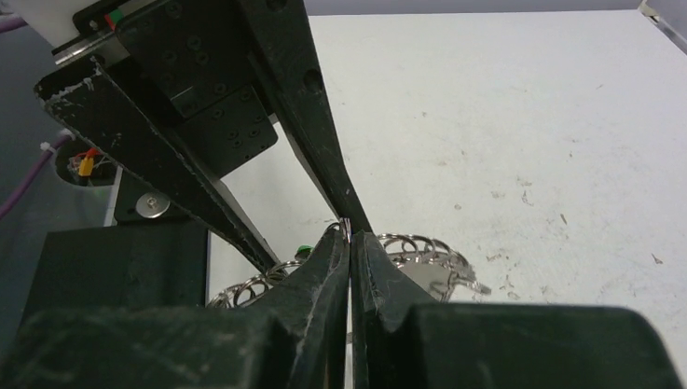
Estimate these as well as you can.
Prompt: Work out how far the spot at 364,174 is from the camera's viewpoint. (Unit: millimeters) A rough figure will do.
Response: 424 millimeters

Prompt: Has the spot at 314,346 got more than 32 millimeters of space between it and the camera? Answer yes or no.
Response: yes

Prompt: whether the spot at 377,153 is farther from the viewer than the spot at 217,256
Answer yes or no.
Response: yes

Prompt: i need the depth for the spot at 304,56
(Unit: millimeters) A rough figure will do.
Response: 151 millimeters

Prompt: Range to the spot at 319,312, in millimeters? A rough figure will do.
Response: 77 millimeters

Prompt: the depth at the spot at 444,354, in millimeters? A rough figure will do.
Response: 31 millimeters

